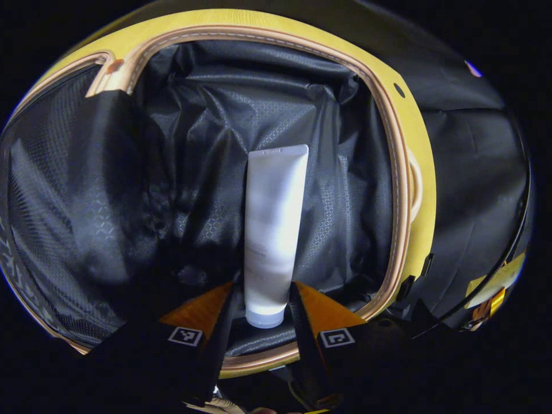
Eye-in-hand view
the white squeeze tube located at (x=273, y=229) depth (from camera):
4.7 inches.
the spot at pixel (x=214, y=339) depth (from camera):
2.5 inches.
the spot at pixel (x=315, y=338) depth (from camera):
2.5 inches.
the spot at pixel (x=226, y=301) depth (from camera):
4.1 inches.
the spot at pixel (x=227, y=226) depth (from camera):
5.4 inches.
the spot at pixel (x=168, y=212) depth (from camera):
4.9 inches.
